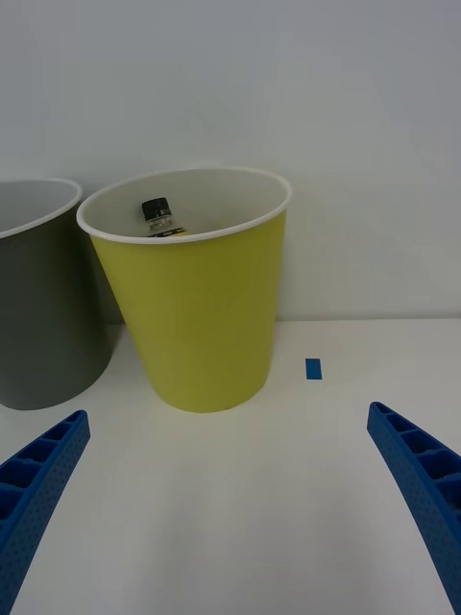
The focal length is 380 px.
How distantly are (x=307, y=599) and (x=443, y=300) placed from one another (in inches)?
16.50

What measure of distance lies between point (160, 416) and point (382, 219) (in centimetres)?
35.9

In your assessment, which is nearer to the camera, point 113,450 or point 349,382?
point 113,450

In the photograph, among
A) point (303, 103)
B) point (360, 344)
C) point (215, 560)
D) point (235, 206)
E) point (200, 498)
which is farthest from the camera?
point (360, 344)

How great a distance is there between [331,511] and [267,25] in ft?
1.523

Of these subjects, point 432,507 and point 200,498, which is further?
point 200,498

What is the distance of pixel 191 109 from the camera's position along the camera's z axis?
0.413m

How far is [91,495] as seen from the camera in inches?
14.24

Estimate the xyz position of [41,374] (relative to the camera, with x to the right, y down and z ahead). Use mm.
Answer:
(-210, 73, 426)

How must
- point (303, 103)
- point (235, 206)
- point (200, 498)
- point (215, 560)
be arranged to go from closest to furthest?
point (215, 560) → point (200, 498) → point (303, 103) → point (235, 206)

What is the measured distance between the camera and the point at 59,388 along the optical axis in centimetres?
44.9

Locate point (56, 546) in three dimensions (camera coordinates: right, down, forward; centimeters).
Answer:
(-14.8, 20.6, 32.5)

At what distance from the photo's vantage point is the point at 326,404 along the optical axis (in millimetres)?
433

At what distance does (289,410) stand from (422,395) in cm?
15.5

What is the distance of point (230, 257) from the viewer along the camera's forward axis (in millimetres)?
306

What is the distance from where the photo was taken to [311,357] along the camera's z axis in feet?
1.633

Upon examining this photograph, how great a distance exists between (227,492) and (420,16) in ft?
1.592

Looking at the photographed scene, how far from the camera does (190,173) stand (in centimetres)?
44.8

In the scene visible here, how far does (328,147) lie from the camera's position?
423mm

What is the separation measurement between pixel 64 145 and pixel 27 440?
0.345m

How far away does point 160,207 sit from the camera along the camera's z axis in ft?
1.395

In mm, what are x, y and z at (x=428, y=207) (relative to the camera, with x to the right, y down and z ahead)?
(244, -125, 453)

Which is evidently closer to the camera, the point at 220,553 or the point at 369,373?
the point at 220,553
